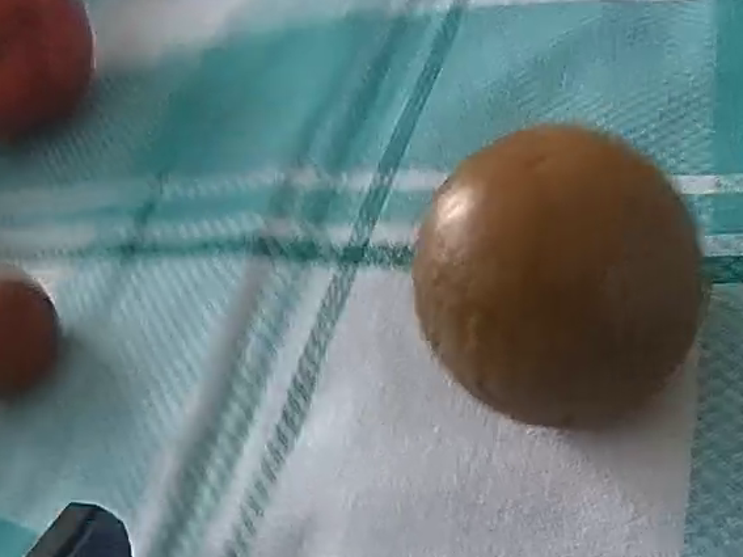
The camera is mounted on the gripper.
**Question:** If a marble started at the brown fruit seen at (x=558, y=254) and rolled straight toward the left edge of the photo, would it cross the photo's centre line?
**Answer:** Yes.

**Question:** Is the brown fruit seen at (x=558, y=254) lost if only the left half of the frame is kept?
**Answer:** Yes.

